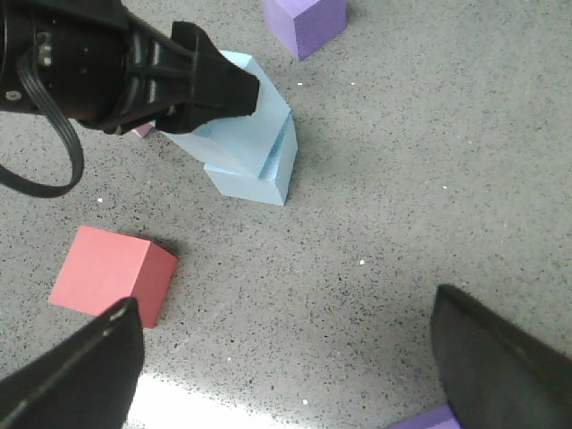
the purple cube at <305, 24> vertical offset from gripper line, tool frame ... Up: 3.3 in
the red textured cube at <110, 267> left/right of gripper ... Left
gripper advance to level with the purple cube at <305, 24> ... 13.4 in
TCP lateral offset to the purple cube at <305, 24> ... Right: 0.6 in
